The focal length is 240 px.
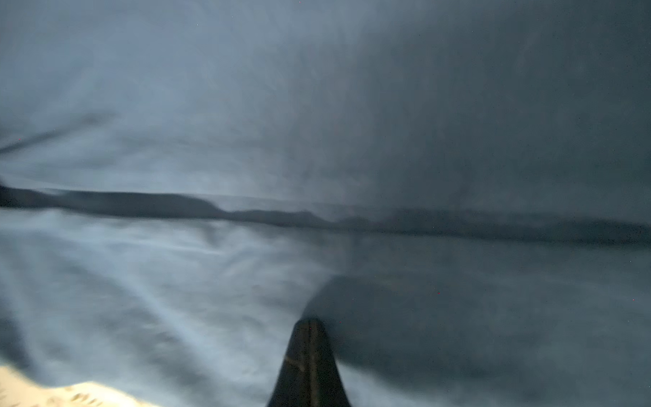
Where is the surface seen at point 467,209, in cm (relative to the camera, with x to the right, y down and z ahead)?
(4.4, 0.2, 7.9)

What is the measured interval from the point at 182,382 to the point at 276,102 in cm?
12.6

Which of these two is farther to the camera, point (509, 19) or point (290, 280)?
point (290, 280)

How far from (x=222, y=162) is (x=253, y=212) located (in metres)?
0.021

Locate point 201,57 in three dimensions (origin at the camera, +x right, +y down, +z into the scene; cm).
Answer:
(-4.7, -5.2, 8.7)

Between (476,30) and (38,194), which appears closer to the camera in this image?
(476,30)

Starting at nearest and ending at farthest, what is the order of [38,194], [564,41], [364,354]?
1. [564,41]
2. [364,354]
3. [38,194]

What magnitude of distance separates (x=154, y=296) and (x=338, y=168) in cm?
9.9

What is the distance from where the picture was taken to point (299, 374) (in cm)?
6.8

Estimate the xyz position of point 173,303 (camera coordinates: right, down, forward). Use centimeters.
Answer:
(-6.8, 4.2, 10.5)

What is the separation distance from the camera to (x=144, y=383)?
0.115 metres

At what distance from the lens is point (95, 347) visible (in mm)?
117

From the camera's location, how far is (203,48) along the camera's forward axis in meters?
0.086

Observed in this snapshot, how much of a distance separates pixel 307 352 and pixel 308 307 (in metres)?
0.020

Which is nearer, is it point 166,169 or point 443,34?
point 443,34

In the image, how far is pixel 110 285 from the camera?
0.366 feet

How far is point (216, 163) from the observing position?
9.1 cm

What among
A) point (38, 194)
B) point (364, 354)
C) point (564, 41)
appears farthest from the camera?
point (38, 194)

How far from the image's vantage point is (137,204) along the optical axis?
0.335ft

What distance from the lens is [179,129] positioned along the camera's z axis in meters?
0.092

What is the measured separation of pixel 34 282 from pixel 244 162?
139 mm

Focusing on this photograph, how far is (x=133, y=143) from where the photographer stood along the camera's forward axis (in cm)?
9.5
